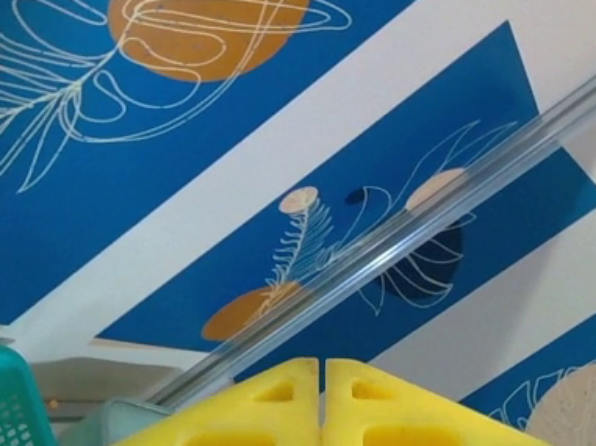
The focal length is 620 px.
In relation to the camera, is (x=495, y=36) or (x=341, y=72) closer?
(x=341, y=72)

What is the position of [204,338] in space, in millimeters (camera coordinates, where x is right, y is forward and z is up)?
(-140, 945, -171)

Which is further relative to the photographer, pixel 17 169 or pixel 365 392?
pixel 17 169

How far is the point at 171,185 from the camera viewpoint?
23.84 inches

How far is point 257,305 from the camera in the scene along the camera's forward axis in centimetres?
93.1

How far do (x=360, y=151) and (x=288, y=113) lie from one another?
0.14m

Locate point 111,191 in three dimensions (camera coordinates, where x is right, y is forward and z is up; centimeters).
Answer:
(-17.2, 57.2, 3.0)

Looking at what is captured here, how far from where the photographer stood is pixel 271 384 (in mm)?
86

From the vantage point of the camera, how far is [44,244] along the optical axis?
59.3cm

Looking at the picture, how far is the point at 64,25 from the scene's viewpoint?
16.07 inches

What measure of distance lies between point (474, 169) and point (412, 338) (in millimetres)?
259

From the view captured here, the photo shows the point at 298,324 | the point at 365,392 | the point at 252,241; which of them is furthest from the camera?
the point at 298,324

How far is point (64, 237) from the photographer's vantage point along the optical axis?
59.5cm

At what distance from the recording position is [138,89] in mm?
485

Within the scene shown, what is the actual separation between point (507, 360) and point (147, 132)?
57.4 centimetres

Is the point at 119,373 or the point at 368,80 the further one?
the point at 119,373

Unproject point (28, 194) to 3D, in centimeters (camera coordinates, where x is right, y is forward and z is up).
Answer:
(-22.9, 52.7, 2.4)

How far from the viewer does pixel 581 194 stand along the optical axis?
2.744 feet

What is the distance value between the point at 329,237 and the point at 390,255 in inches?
4.62

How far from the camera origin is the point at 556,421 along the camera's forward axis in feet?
2.60

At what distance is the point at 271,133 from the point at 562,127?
0.46 meters

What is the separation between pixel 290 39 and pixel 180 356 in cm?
59.1

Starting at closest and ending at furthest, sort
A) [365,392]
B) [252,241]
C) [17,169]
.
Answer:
[365,392] < [17,169] < [252,241]
